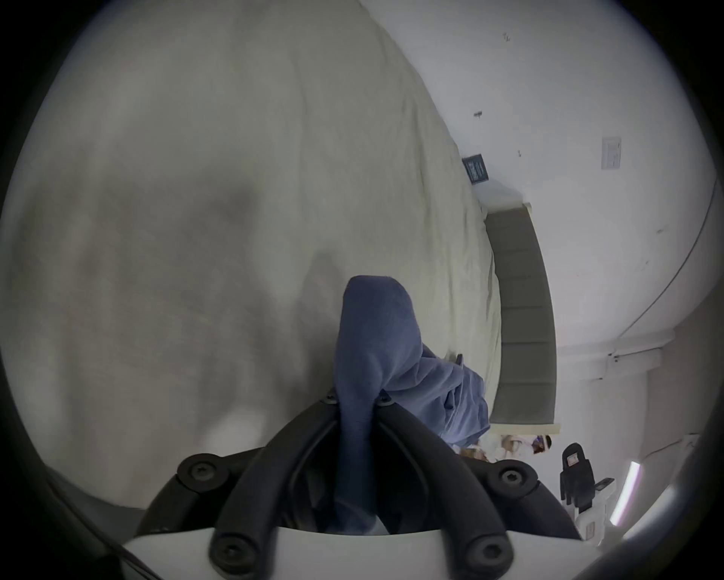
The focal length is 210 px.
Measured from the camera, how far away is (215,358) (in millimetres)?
78

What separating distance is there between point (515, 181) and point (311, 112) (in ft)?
4.330

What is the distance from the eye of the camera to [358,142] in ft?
0.539

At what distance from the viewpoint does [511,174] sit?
897 millimetres

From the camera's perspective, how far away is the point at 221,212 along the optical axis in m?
0.080

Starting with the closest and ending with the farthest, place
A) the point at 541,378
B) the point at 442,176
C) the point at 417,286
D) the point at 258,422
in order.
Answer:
1. the point at 258,422
2. the point at 417,286
3. the point at 442,176
4. the point at 541,378

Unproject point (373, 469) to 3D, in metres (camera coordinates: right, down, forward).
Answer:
(0.005, 0.078, 0.073)

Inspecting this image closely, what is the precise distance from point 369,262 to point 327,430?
12.6 centimetres

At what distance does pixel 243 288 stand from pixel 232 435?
75 mm

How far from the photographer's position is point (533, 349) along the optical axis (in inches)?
25.98

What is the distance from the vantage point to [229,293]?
0.085 meters

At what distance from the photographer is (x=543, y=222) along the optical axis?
1082mm

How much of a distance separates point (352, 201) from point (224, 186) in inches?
3.78

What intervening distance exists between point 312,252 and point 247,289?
0.149ft

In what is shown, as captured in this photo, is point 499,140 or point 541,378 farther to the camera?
point 499,140

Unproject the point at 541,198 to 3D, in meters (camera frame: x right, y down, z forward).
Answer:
(1.104, -0.570, 0.934)

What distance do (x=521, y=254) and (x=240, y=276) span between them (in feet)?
3.799

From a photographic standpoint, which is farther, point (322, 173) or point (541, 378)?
point (541, 378)

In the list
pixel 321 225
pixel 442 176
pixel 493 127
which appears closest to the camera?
pixel 321 225

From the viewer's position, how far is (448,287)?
13.49 inches

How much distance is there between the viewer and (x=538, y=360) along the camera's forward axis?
2.054ft

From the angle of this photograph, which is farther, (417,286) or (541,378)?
(541,378)

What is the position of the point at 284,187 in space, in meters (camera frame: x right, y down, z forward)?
(-0.043, -0.058, 0.106)
